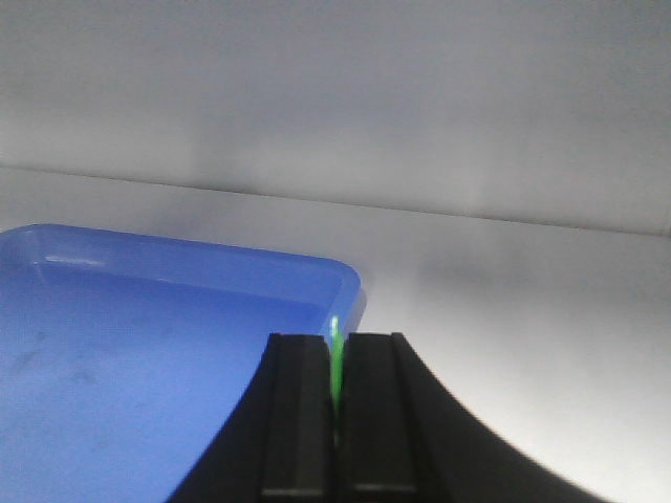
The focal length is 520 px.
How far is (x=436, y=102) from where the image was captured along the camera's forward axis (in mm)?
514

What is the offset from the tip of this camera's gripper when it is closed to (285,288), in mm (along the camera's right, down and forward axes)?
(-39, 12, 284)

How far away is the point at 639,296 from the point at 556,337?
0.327 feet

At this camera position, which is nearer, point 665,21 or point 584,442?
point 584,442

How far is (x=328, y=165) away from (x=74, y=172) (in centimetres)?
35.5

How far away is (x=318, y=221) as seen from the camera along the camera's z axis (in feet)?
1.781

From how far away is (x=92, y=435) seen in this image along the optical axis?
28.8 centimetres

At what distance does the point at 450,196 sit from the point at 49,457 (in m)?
0.420

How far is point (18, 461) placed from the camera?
0.273m

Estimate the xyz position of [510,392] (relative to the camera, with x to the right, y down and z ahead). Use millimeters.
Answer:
(107, 96, 318)

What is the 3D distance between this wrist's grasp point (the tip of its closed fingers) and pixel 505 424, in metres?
0.216

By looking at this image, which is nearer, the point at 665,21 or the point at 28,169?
the point at 665,21

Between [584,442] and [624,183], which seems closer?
[584,442]

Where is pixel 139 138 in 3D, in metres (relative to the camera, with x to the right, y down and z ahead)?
(-0.239, -0.118, 0.638)

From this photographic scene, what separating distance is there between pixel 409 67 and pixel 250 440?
1.574 feet

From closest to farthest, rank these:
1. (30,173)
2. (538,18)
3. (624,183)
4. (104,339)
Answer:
(104,339)
(538,18)
(624,183)
(30,173)

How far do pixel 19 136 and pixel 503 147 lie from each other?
61.3cm

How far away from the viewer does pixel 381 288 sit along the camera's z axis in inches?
16.60

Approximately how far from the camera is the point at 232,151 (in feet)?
1.994

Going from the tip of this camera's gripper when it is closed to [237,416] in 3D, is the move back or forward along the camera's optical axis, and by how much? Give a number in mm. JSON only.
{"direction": "back", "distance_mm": 37}

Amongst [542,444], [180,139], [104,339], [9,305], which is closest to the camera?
[542,444]

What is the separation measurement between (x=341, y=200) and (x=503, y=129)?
0.625 feet

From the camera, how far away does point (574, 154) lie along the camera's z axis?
497 millimetres

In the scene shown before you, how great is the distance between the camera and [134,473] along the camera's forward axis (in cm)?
26.6

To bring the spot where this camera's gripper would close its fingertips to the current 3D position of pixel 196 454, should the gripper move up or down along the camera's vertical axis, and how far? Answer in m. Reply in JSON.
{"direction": "down", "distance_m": 0.086}

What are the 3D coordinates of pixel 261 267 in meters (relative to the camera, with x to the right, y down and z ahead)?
(-0.058, 0.026, 0.408)

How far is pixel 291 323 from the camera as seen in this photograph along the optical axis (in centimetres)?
37.7
